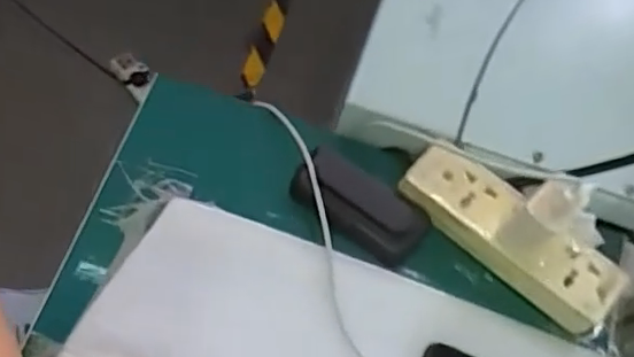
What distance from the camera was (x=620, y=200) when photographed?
1.828 feet

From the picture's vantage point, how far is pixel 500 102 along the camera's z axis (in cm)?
80.7

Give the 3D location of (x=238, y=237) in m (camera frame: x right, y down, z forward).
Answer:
(-0.059, 0.044, 0.498)

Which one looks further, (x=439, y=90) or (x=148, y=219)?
(x=439, y=90)

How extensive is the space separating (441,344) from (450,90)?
0.251 metres

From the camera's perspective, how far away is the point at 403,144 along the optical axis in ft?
1.842

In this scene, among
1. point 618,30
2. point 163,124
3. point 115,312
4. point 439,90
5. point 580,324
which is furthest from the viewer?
point 618,30

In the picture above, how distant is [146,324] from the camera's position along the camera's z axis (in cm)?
46.5

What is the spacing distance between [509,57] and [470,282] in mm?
310

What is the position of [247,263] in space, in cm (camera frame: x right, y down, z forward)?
(-5.2, 6.3, 48.9)

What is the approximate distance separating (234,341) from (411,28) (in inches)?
12.34

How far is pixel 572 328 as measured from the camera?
20.27 inches

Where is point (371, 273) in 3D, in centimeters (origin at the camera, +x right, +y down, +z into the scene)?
(3.9, 7.1, 50.7)

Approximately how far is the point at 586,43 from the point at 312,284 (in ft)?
1.583

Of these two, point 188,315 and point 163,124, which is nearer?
point 188,315

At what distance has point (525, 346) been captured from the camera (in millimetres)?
498

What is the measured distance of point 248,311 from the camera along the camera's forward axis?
477mm

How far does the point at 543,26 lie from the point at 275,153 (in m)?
0.346

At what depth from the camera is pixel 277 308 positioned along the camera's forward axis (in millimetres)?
479

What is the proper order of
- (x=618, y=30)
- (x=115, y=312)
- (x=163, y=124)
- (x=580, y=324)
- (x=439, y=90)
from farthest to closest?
(x=618, y=30) → (x=439, y=90) → (x=163, y=124) → (x=580, y=324) → (x=115, y=312)

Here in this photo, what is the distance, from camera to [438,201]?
20.42 inches

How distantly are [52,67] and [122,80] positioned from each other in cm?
15.5

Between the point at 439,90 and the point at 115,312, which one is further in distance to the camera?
the point at 439,90
